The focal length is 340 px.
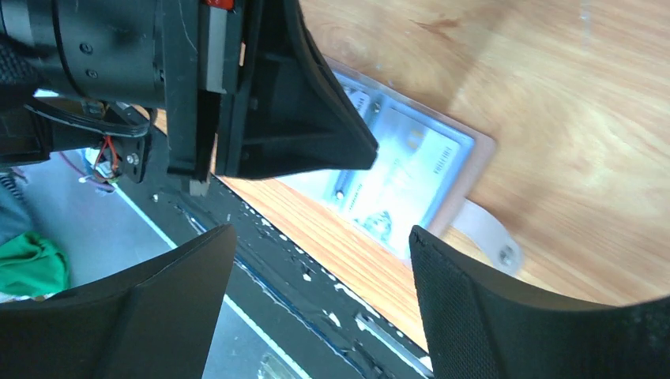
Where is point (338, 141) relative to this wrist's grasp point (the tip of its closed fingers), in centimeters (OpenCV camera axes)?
(0.9, -4.3, 2.5)

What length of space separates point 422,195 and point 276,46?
136 mm

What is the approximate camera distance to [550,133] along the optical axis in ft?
0.61

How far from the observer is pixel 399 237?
236 millimetres

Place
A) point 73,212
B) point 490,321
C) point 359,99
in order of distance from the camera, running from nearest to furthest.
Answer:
point 490,321 < point 359,99 < point 73,212

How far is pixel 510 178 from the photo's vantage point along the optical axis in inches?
7.91

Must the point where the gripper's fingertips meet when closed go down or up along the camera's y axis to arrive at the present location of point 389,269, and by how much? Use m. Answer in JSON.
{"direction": "down", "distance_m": 0.043}

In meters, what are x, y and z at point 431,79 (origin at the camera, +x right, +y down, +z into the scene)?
(0.062, -0.068, 0.211)

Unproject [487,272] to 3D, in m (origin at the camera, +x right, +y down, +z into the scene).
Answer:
(0.042, 0.023, 0.091)

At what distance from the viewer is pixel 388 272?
0.859ft

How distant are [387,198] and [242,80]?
0.458ft

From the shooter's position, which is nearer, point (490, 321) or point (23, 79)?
point (490, 321)

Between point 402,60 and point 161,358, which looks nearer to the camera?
point 161,358

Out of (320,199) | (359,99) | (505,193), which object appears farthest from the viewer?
(320,199)

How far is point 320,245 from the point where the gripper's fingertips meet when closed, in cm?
14.7

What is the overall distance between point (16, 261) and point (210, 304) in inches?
29.77

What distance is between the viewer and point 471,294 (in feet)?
0.26

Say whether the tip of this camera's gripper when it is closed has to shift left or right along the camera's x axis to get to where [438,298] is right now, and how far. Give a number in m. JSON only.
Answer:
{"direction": "right", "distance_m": 0.039}

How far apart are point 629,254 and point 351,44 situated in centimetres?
20.5

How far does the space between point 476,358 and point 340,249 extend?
20.6 centimetres

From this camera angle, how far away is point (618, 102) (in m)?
0.17

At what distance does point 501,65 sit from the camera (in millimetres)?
190

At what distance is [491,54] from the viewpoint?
0.626ft

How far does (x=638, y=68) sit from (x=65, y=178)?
2.257ft

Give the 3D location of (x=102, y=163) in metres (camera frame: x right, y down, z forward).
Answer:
(-0.309, -0.032, 0.452)

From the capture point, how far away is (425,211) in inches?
8.70

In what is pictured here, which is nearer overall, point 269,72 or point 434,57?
point 269,72
